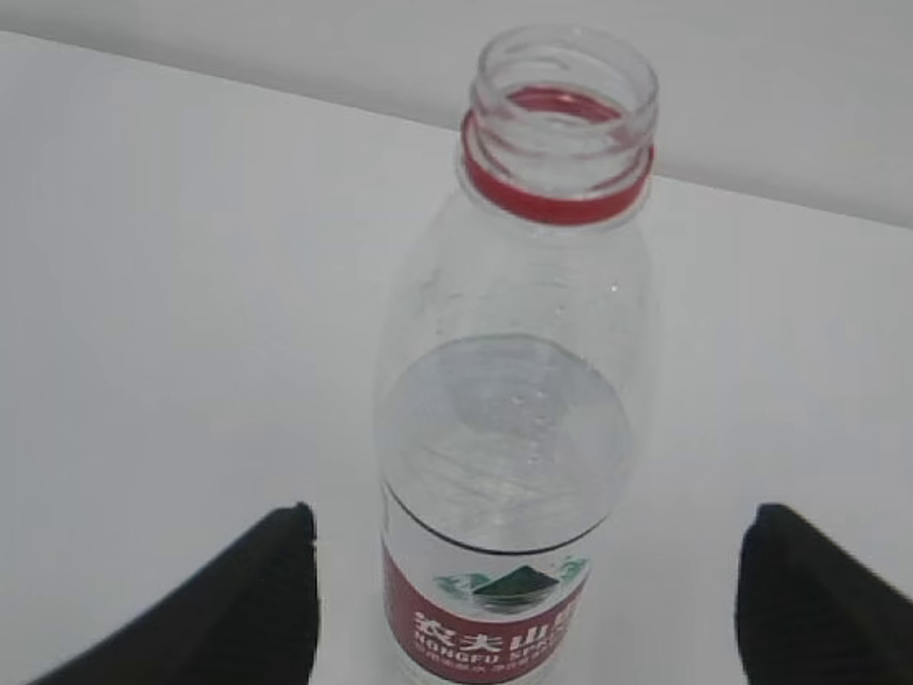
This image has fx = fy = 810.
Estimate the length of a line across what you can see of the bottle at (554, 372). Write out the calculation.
Physical size ≈ 12.8 cm
Edge pixels: (384, 338), (648, 391)
Size in pixels = √((648 − 384)² + (391 − 338)²) = 269 px
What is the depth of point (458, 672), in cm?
25.2
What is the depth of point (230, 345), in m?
0.373
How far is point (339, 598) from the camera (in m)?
0.307
